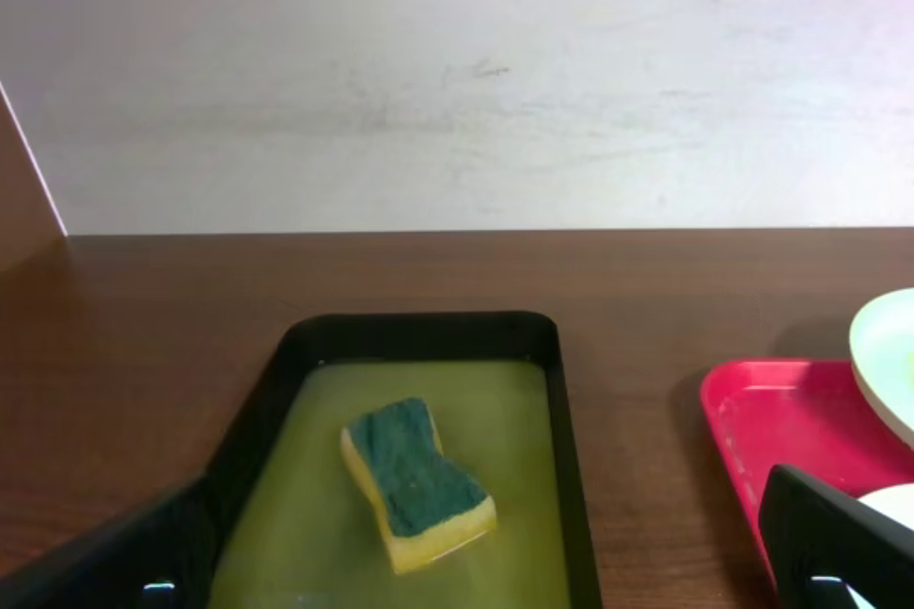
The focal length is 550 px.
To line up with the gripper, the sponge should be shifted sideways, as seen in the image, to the right.
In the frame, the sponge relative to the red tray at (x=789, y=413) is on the left.
